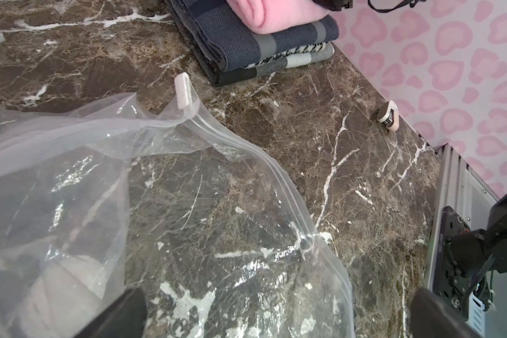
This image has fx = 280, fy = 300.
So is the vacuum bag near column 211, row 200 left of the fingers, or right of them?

left

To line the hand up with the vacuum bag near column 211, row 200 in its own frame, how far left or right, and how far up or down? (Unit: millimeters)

left by 76, then down by 109

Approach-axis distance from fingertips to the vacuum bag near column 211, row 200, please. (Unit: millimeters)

198

